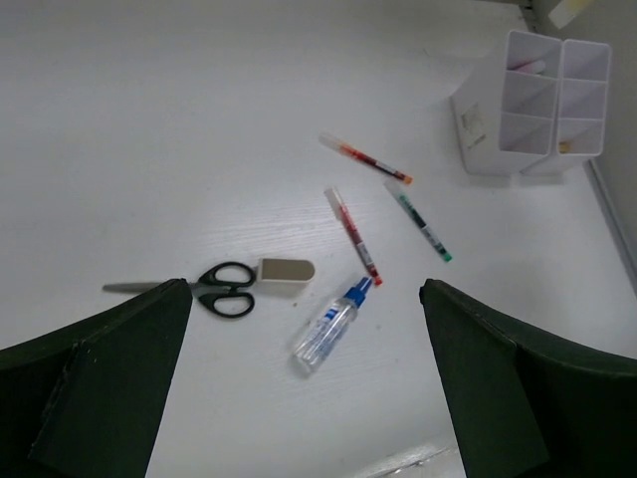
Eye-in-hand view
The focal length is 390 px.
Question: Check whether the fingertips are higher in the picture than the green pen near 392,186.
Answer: no

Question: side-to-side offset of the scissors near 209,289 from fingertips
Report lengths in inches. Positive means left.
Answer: +4.6

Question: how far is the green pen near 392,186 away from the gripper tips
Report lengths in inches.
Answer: 16.5

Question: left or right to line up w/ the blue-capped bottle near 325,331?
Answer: right

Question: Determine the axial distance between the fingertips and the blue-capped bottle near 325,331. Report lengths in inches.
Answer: 4.6

